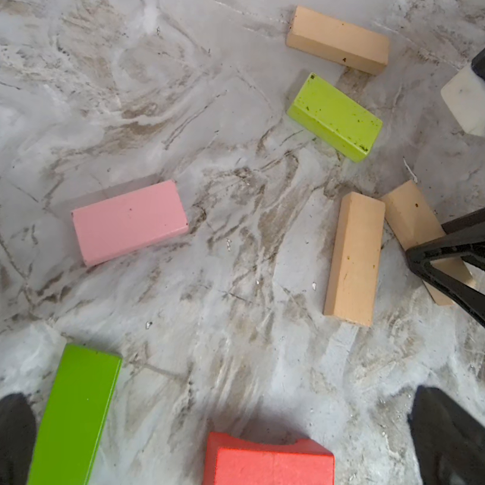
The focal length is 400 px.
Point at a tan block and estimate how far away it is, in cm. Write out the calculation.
Position in the image: (321, 35)
Opposite edges: (290, 25), (388, 57)
Span in pixels = sqrt((388 - 290)^2 + (57 - 25)^2) = 103 px
Actual span: about 7.7 cm
Distance from the camera = focal length * actual span / span in pixels = 400 * 7.7 / 103 = 29.9 cm
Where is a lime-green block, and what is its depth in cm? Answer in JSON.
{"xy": [71, 427], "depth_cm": 19.5}
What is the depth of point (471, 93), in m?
0.187
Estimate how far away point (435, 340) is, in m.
0.261
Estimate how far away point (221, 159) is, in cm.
26.5
